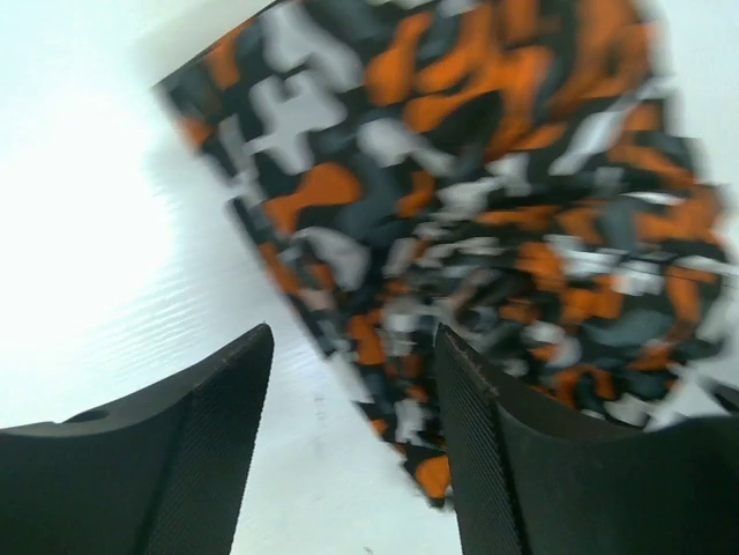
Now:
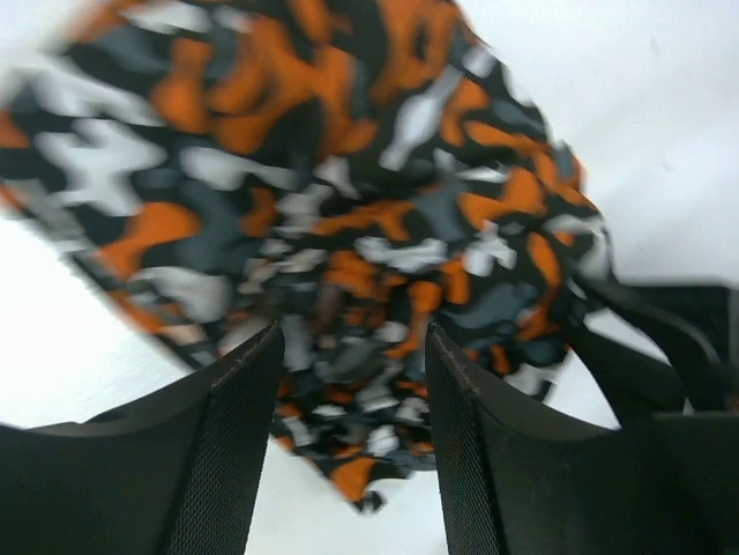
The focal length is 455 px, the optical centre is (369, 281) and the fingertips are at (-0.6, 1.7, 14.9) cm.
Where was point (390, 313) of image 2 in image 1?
[546, 314]
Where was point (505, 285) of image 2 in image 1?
[646, 310]
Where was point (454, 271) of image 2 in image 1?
[604, 285]
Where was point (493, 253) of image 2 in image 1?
[644, 276]
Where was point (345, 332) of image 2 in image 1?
[486, 324]
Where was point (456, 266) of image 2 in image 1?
[607, 281]
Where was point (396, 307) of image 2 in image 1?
[551, 309]
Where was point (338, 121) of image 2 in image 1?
[516, 121]
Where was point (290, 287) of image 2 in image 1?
[442, 270]
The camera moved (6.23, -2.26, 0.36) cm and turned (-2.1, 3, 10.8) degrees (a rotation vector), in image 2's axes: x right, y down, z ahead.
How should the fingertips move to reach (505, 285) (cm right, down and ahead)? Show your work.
Same point in image 1: (646, 310)
Lens distortion: small
Corrected for the turn = (646, 310) rotated by (2.1, -3, -10.8) degrees = (614, 244)
Parallax in x = 614 - 505 = 109 px
Pixels from centre = 614 - 369 = 245 px
Depth = (focal length * move right - pixels from centre * move ahead) / parallax = (455 * 6.23 - 245 * 0.36) / 109 = (2834.65 - 88.2) / 109 = 2746.45 / 109 = 25.2 cm
Right of the camera = (x - centre x) * depth / focal length = (505 - 369) * 25.2 / 455 = 7.5 cm
Down from the camera = (y - centre y) * depth / focal length = (285 - 281) * 25.2 / 455 = 0.2 cm
Offset = (right, down, depth) - fingertips = (7.5, 0.2, 25.2) - (-0.6, 1.7, 14.9) = (8.1, -1.5, 10.3) cm
Between the fingers? no
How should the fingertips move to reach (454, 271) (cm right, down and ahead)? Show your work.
Same point in image 1: (604, 285)
Lens distortion: small
Corrected for the turn = (604, 285) rotated by (2.1, -3, -10.8) degrees = (570, 228)
Parallax in x = 570 - 454 = 116 px
Pixels from centre = 570 - 369 = 201 px
Depth = (focal length * move right - pixels from centre * move ahead) / parallax = (455 * 6.23 - 201 * 0.36) / 116 = (2834.65 - 72.36) / 116 = 2762.29 / 116 = 23.8 cm
Right of the camera = (x - centre x) * depth / focal length = (454 - 369) * 23.8 / 455 = 4.4 cm
Down from the camera = (y - centre y) * depth / focal length = (271 - 281) * 23.8 / 455 = -0.5 cm
Offset = (right, down, depth) - fingertips = (4.4, -0.5, 23.8) - (-0.6, 1.7, 14.9) = (5.0, -2.2, 8.9) cm
Between the fingers? no
